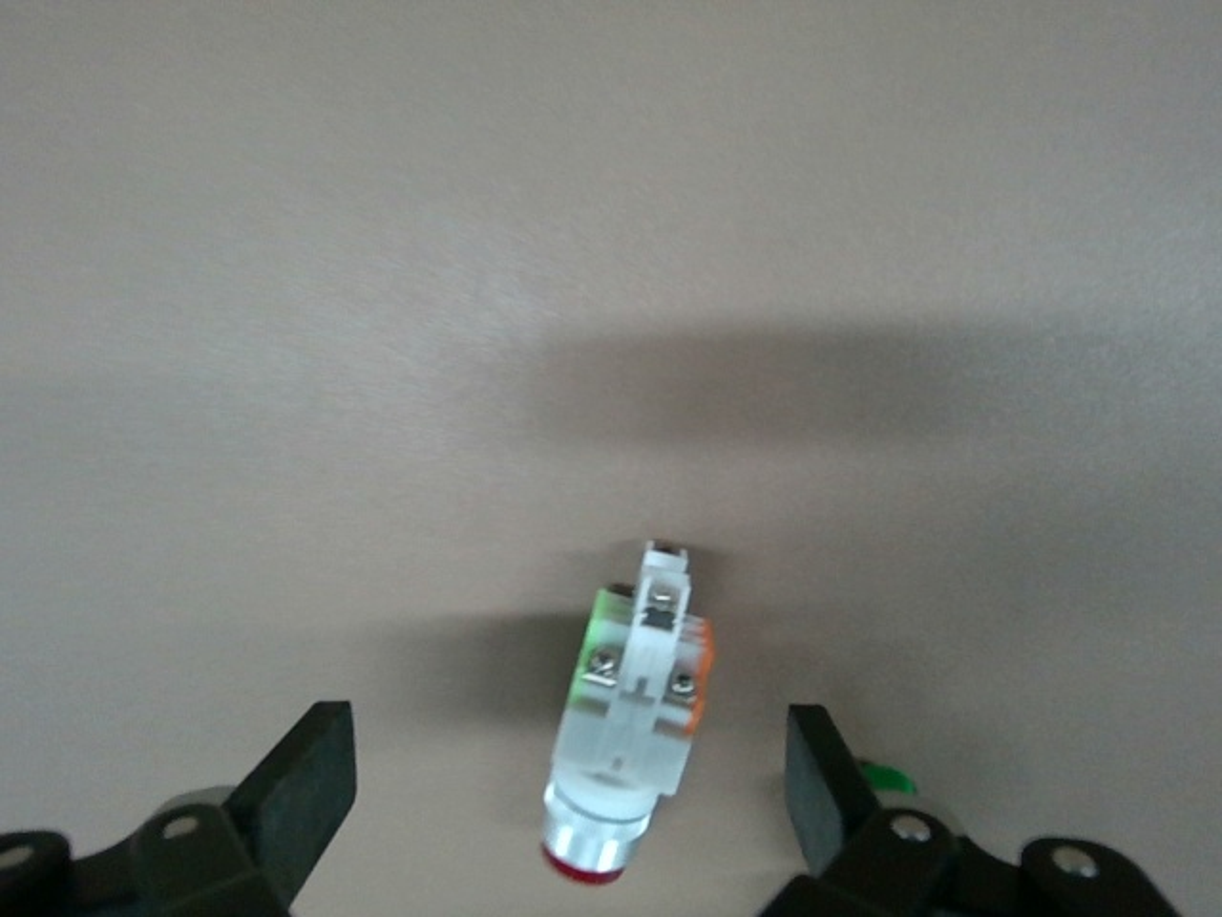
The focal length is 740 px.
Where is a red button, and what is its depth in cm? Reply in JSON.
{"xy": [629, 717], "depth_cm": 17.0}
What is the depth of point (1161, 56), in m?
0.18
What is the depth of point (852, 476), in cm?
19.5
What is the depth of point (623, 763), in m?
0.17
